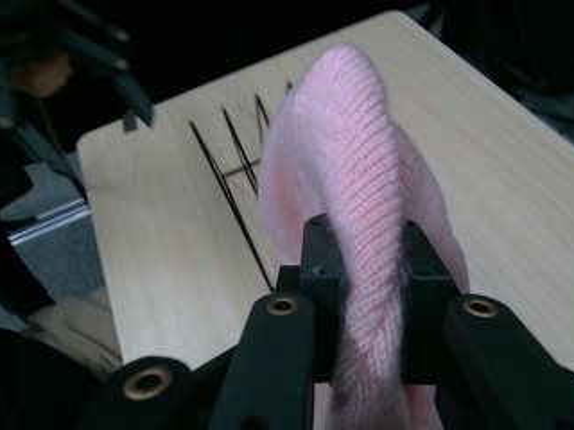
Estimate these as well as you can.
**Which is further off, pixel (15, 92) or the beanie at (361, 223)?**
Pixel (15, 92) sits farther back.

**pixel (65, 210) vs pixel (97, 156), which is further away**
The farther one is pixel (65, 210).

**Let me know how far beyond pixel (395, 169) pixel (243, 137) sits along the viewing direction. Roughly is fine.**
490 millimetres, approximately.

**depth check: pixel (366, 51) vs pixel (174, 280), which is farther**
Pixel (366, 51) is deeper.

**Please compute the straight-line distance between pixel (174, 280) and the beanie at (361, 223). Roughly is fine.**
They're about 419 millimetres apart.

